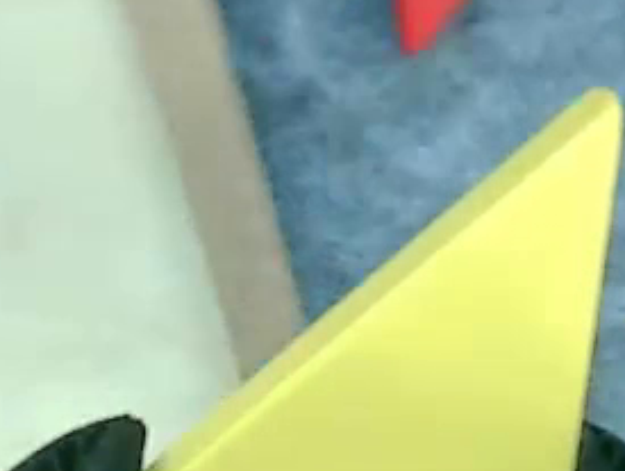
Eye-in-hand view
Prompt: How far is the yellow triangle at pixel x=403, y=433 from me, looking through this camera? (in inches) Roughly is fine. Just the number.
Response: 4

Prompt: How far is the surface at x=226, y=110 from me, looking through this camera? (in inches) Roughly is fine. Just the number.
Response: 5

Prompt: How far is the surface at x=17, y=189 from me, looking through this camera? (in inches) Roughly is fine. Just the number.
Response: 6

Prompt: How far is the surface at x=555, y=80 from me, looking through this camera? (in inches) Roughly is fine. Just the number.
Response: 5

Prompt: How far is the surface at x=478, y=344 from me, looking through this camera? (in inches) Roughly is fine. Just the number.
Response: 4

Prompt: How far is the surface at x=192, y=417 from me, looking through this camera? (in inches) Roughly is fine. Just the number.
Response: 6

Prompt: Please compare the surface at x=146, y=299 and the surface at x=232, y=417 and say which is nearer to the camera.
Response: surface at x=232, y=417

